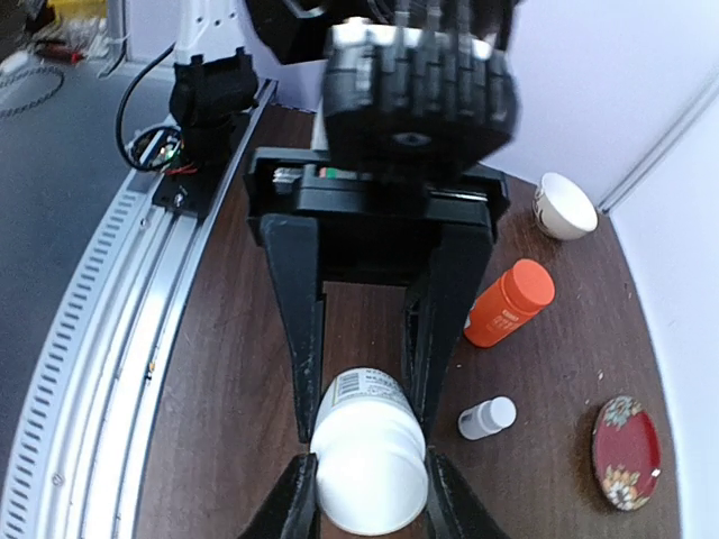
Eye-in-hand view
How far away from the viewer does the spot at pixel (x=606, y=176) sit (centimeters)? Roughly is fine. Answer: 69 cm, roughly.
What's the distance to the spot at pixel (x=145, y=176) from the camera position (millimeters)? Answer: That's 398 mm.
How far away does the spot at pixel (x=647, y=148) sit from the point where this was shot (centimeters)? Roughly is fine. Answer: The spot at pixel (x=647, y=148) sits about 61 cm away.
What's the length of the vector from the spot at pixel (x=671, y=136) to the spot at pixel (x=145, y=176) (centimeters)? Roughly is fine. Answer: It comes to 90 cm.
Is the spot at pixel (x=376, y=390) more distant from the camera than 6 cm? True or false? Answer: True
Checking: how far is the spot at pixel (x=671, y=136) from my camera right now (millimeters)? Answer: Roughly 553 mm from the viewpoint.
